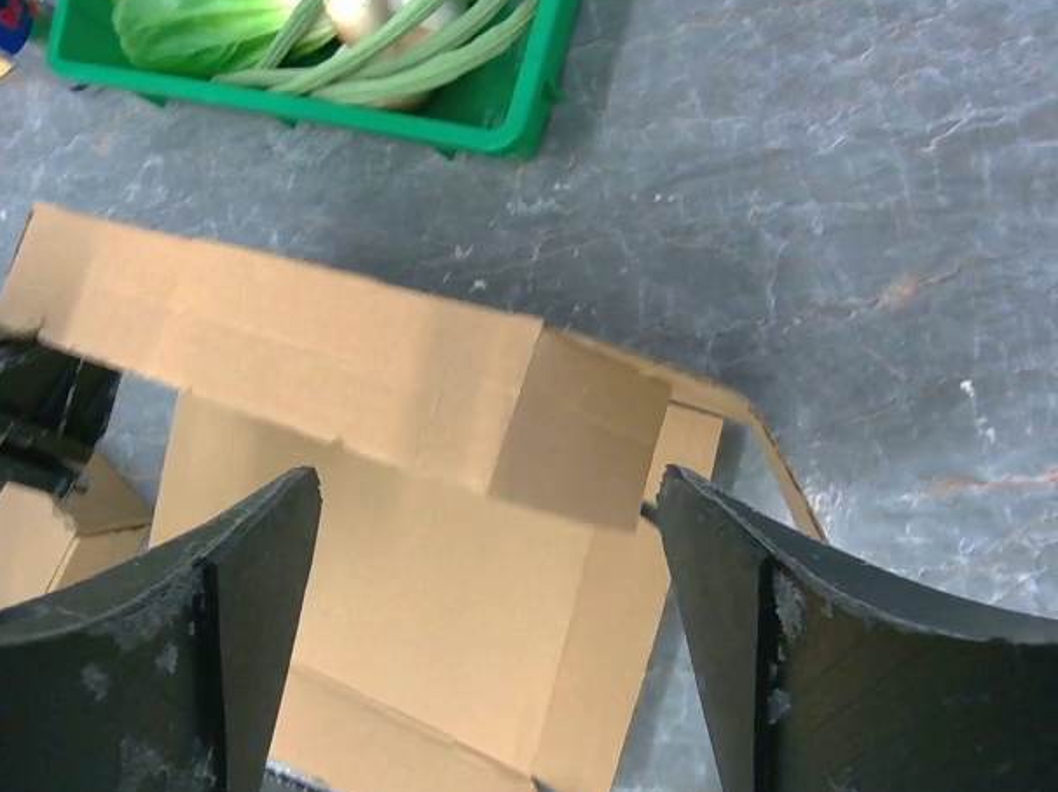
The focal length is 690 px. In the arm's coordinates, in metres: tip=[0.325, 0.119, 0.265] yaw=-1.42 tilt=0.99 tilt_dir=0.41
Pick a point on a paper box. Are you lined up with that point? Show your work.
Paper box: pixel (486, 445)
Where the gripper would land if it went straight down: (592, 462)
Error right in the picture: about -0.025 m
Error up in the picture: about 0.007 m
Picture right, in the arm's axes = (cos(yaw), sin(yaw)) = (cos(-1.42), sin(-1.42)) = (0.150, -0.989)
Picture up, in the arm's axes = (-sin(yaw), cos(yaw)) = (0.989, 0.150)
Move = error right * picture right + error up * picture up = -0.025 * (0.150, -0.989) + 0.007 * (0.989, 0.150) = (0.003, 0.026) m
Goal = tip + move = (0.325, 0.119) + (0.003, 0.026) = (0.328, 0.145) m
Length of the move = sqrt(0.003^2 + 0.026^2) = 0.026 m
Lined up (within 0.02 m)? 0.026 >= 0.02, so no
